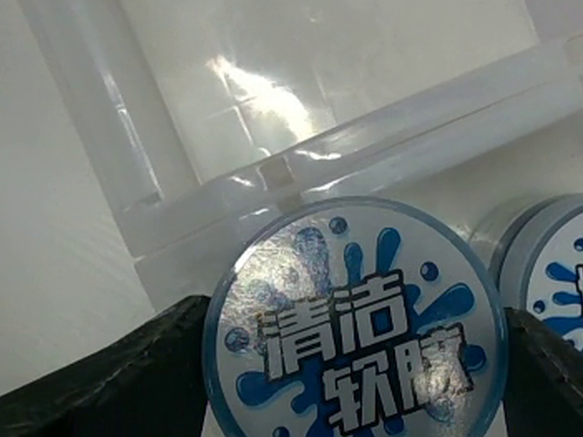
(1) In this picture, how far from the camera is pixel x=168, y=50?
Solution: 25.3 cm
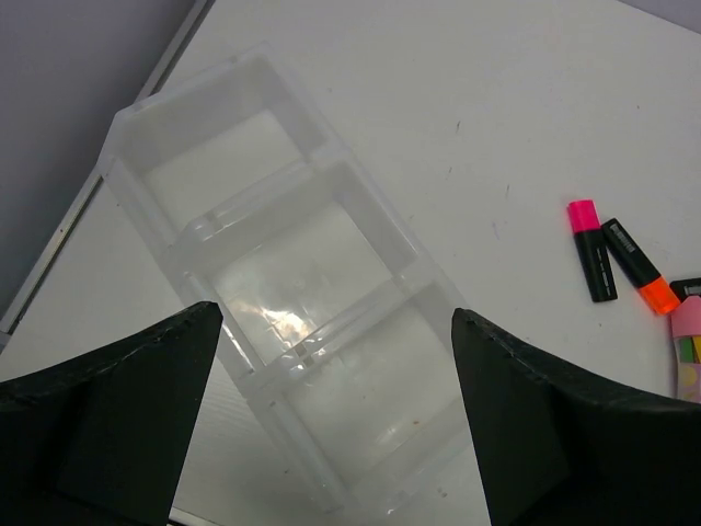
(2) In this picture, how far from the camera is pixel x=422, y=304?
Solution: 38.6 cm
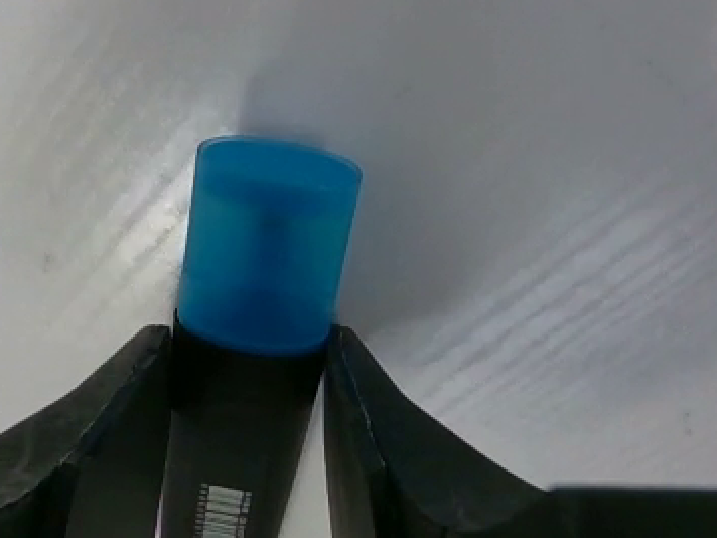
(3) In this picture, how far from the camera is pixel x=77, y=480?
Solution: 8.1 cm
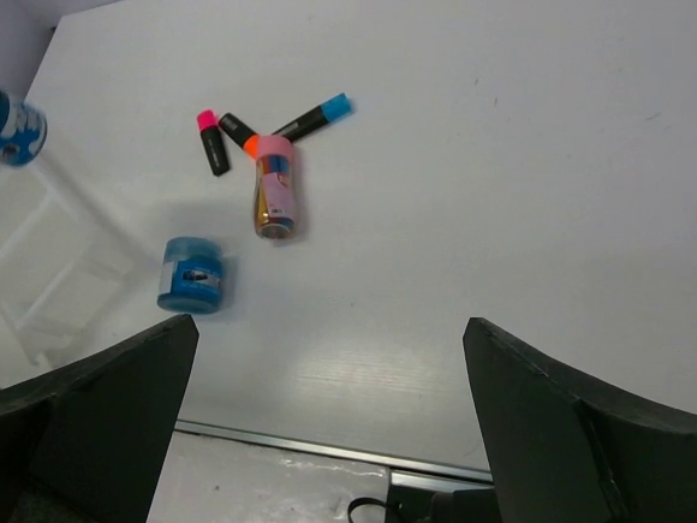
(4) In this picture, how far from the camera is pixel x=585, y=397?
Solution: 8.3 cm
